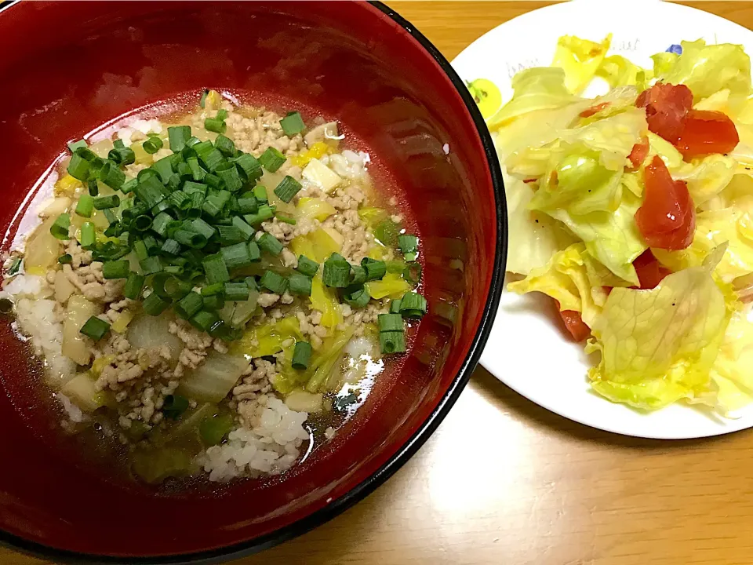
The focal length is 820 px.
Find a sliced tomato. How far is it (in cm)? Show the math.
Location: (665, 209)
Endpoints: (655, 156), (673, 249)
Apparent size = √((673 − 655)² + (249 − 156)²) = 95 px
Physical size ≈ 4.0 cm
Depth = focal length × physical size ÷ apparent size = 820 × 4.0 ÷ 95 = 34.5 cm
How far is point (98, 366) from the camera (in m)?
0.31
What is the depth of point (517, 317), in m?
0.35
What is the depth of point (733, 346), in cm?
35.1
